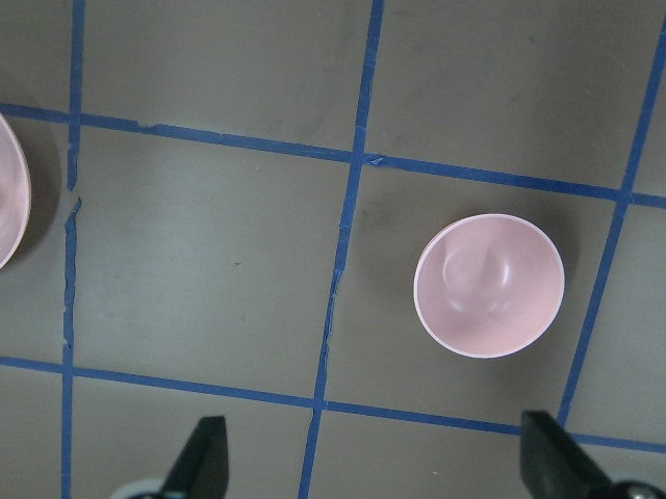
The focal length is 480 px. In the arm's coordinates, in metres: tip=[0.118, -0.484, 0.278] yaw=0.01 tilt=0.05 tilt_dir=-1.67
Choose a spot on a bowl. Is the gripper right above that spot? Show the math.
Bowl: at (490, 286)
Where the gripper would land: (352, 266)
Gap right in the image ≈ 0.125 m
Gap up in the image ≈ -0.020 m
Image right, in the arm's axes = (cos(yaw), sin(yaw)) = (cos(0.01), sin(0.01)) = (1.000, 0.010)
Image up, in the arm's axes = (-sin(yaw), cos(yaw)) = (-0.010, 1.000)
Move = gap right × image right + gap up × image up = 0.125 × (1.000, 0.010) + (-0.020) × (-0.010, 1.000) = (0.125, -0.019) m
Goal = tip + move = (0.118, -0.484) + (0.125, -0.019) = (0.243, -0.503) m
Length of the move = √(0.125² + (-0.019)²) = 0.126 m
Lined up (within 0.02 m)? 0.126 ≥ 0.02, so no
